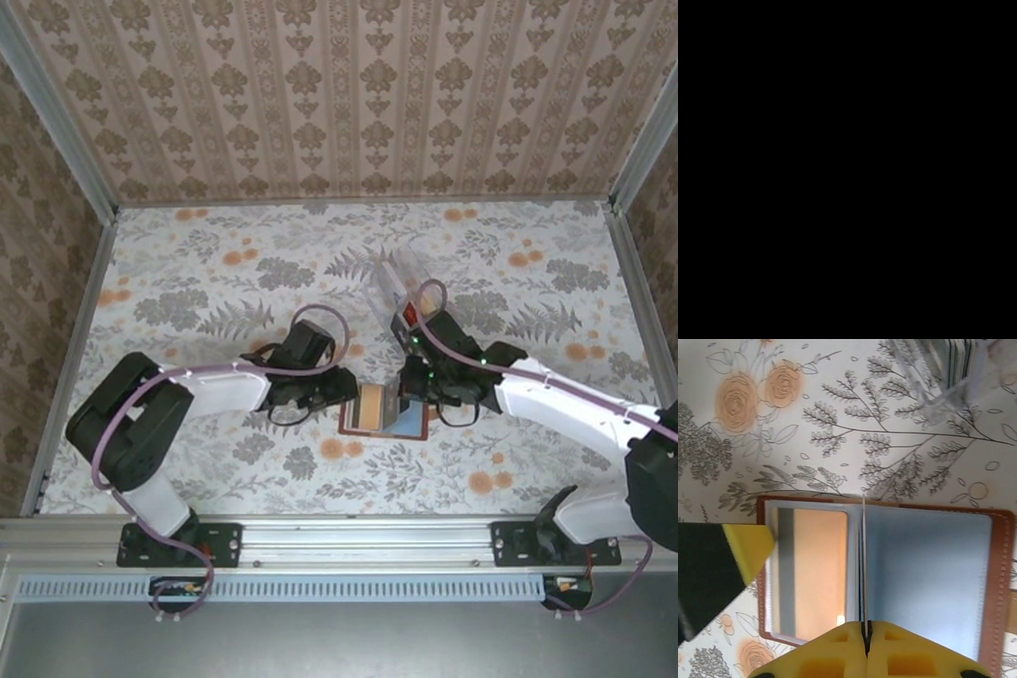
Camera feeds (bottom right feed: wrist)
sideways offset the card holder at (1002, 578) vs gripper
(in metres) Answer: Approximately 0.069m right.
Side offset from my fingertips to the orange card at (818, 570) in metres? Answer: Approximately 0.027m left.
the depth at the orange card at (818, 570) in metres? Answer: It's 0.183m away.
